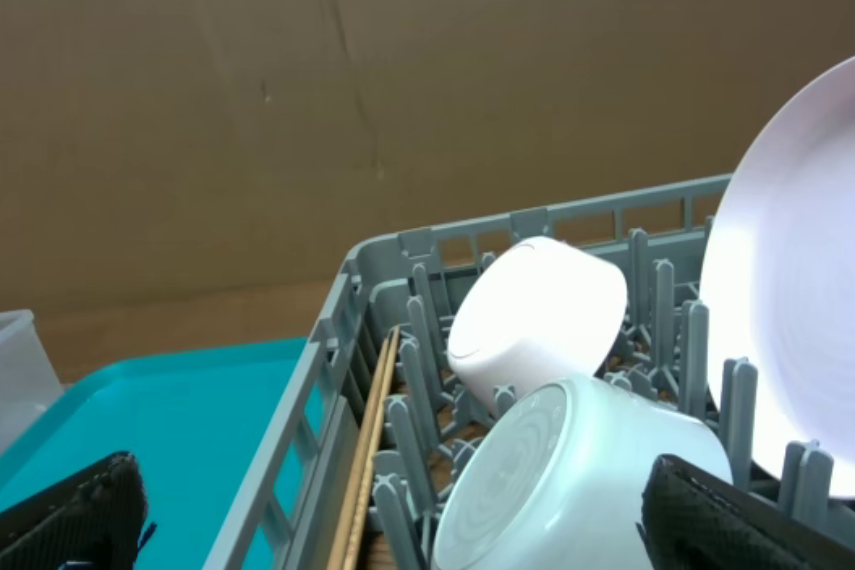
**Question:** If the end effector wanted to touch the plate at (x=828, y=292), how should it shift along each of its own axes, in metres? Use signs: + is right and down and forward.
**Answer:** (0.213, 0.036, 0.162)

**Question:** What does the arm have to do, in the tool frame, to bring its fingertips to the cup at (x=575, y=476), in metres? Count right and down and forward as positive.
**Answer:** (0.059, 0.054, 0.057)

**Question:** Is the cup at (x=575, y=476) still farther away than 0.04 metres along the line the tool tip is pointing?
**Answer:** Yes

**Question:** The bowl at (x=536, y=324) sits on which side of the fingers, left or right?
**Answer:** right

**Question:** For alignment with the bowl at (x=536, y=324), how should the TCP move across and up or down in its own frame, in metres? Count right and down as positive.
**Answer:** (0.076, 0.063)

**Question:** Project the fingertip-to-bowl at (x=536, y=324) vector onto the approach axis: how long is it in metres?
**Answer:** 0.177

